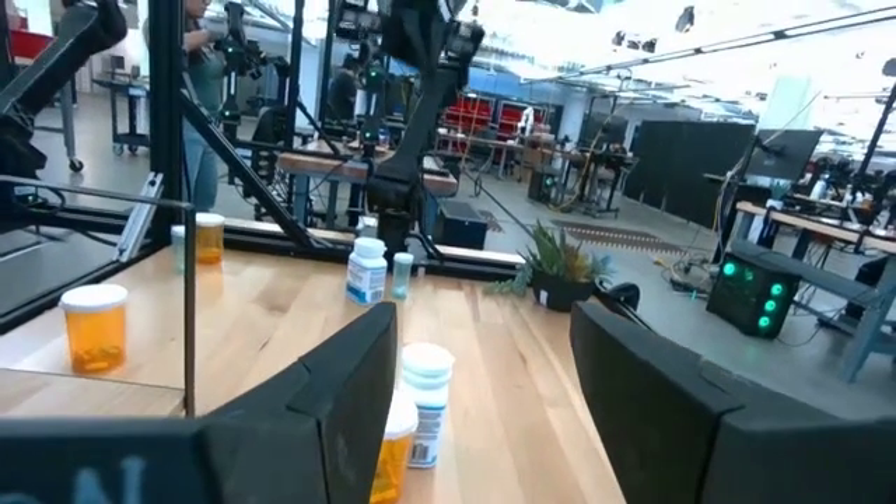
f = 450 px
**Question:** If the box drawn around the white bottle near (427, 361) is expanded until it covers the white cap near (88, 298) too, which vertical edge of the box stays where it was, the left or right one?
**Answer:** right

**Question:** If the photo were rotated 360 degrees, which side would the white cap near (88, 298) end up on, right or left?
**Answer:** left

